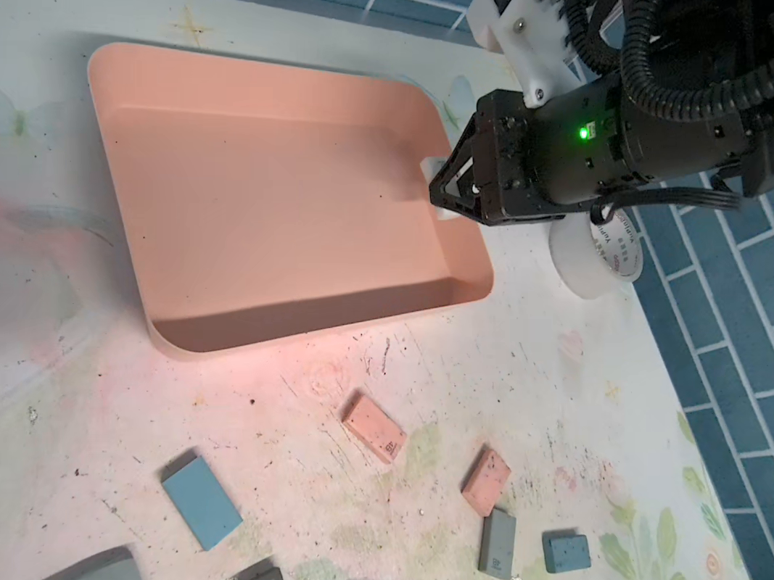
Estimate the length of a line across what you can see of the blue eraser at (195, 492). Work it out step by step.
True span ≈ 4.4 cm
Endpoints: (180, 469), (224, 536)
Span in pixels = sqrt((224 - 180)^2 + (536 - 469)^2) = 80 px
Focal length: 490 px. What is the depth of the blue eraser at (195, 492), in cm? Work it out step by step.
Depth = focal length * true span / span in pixels = 490 * 4.4 / 80 = 26.9 cm
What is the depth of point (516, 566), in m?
0.390
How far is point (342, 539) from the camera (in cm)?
32.2
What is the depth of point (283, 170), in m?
0.372
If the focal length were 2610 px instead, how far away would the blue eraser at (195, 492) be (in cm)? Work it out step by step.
Depth = focal length * true span / span in pixels = 2610 * 4.4 / 80 = 143.6 cm
